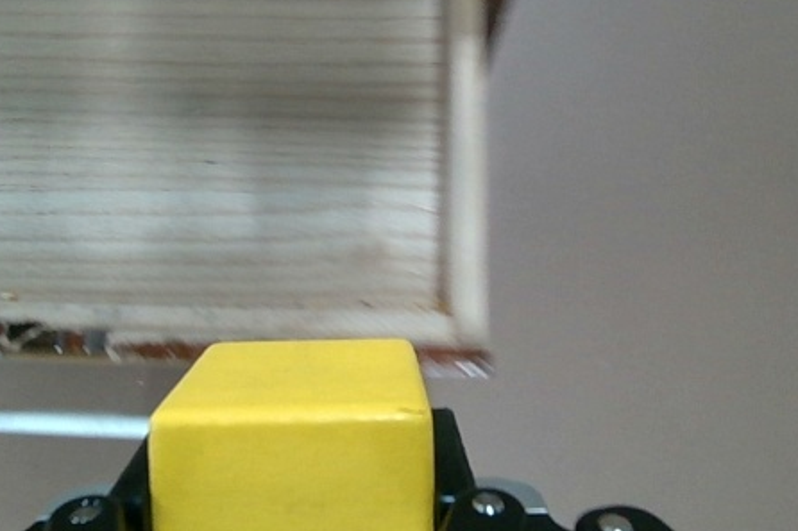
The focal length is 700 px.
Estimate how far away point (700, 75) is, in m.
0.45
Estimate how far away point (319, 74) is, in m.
0.33
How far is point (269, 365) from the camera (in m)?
0.15
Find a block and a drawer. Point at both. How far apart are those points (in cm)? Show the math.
Block: pixel (294, 455), depth ≈ 12.0 cm
Drawer: pixel (122, 165), depth ≈ 32.5 cm
Offset in the image plane ≈ 11.4 cm
Depth offset = 32.5 − 12.0 = 20.5 cm
Distance = √(offset in the image plane² + depth offset²) = √(11.4² + 20.5²) = 23.5 cm
